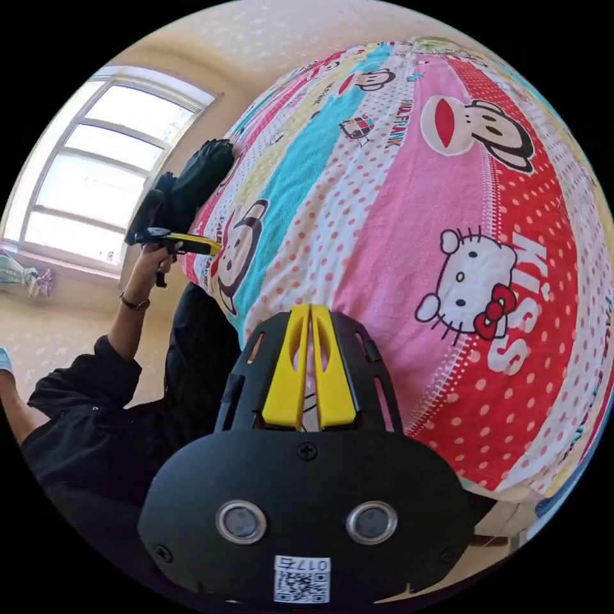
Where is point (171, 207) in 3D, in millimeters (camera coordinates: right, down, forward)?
(-628, -485, 590)

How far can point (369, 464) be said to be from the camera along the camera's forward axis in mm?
41

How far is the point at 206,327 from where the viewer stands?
501 mm

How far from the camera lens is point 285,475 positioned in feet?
0.127

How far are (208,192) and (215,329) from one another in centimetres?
61.5

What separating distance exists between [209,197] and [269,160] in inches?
17.83

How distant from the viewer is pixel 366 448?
0.045 m

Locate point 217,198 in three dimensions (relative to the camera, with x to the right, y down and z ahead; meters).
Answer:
(-0.328, -0.415, 0.521)

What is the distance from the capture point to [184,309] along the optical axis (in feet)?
1.663

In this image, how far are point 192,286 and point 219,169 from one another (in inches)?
20.06

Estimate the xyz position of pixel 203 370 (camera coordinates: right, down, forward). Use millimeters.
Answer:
(-302, 161, 452)

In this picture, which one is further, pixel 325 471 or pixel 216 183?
pixel 216 183

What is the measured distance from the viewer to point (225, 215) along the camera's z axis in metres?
0.413

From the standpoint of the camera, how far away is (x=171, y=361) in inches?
17.28

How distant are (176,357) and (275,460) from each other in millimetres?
562

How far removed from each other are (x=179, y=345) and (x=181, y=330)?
45 mm

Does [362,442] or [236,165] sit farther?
[236,165]

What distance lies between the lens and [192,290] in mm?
534

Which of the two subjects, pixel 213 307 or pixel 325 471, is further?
pixel 213 307

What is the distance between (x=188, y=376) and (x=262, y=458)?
523 mm

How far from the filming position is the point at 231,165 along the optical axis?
0.559m
